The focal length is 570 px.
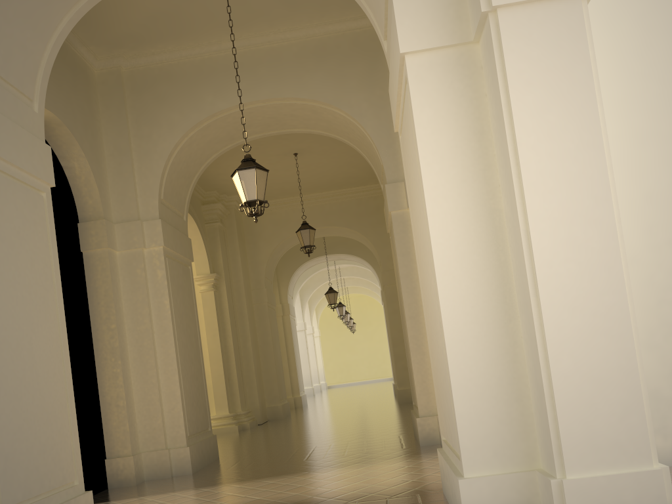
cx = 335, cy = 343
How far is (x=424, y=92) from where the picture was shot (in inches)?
168

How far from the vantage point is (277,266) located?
22.1m

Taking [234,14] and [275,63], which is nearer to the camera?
[234,14]

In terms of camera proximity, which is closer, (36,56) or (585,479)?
(585,479)

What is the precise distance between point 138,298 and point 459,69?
6275 millimetres

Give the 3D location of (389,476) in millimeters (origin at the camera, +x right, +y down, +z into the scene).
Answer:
(618, 1538, 6640)

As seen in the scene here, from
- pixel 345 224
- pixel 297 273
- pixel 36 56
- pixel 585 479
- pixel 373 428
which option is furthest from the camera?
pixel 297 273

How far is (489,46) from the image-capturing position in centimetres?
396

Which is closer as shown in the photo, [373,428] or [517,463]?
[517,463]

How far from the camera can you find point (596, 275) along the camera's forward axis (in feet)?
12.3

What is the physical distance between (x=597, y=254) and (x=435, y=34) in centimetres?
202

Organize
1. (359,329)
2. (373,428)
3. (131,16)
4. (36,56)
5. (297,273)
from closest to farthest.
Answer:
(36,56) → (131,16) → (373,428) → (297,273) → (359,329)

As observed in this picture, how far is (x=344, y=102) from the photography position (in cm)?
888

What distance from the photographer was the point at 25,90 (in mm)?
5636

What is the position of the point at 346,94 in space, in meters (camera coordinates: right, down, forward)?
(0.16, -3.85, 8.88)

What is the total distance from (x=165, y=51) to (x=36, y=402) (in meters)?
6.36

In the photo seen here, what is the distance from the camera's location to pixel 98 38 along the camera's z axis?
846 centimetres

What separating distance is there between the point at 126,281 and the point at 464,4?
6484 millimetres

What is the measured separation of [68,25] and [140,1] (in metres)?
2.35

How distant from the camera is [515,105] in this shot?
3.82 meters

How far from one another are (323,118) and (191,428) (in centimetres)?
553

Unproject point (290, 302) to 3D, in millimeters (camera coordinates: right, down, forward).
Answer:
(-1796, -1634, 22636)

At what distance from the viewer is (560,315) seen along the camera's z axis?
3.75 m
